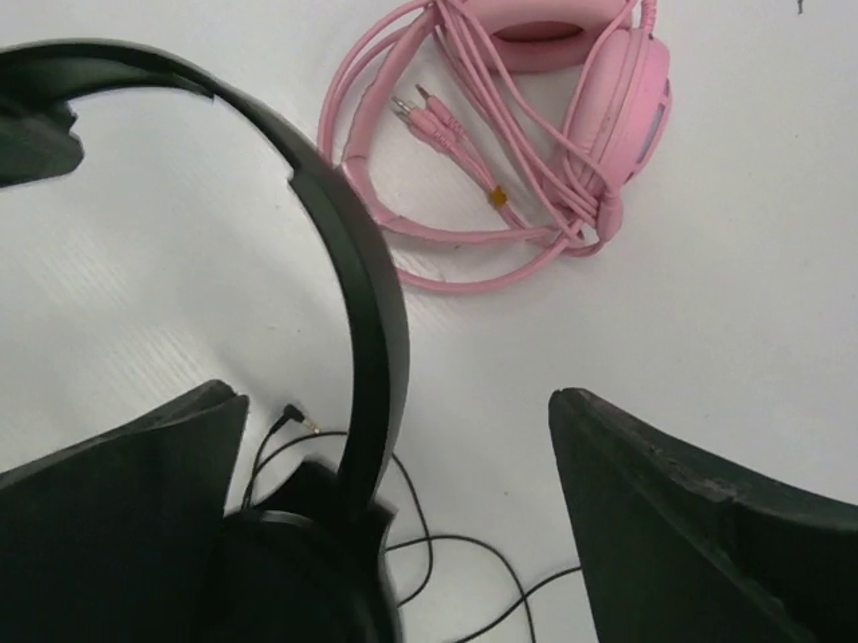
Q: Viewing this photo the right way up, on which side of the black headphones @ column 295, row 588 does the pink headphones @ column 630, row 103 appear: left or right?
A: Right
Q: With x growing to the right, is centre_x minus the black headphones @ column 295, row 588's x greater than zero?
A: Yes
Q: Suppose the pink headphones @ column 630, row 103 were placed in the black headphones @ column 295, row 588's spot. Would it appear larger in the camera image than it does now?
A: Yes
Q: Dragging the pink headphones @ column 630, row 103 to the right in the image: toward the centre or away from the centre?
A: Away from the centre
Q: Moving the black headphones @ column 295, row 588 and the pink headphones @ column 630, row 103 only sideways so that one eclipses the other as seen from the camera, which does the eclipsing, the pink headphones @ column 630, row 103 or the black headphones @ column 295, row 588?
A: The black headphones
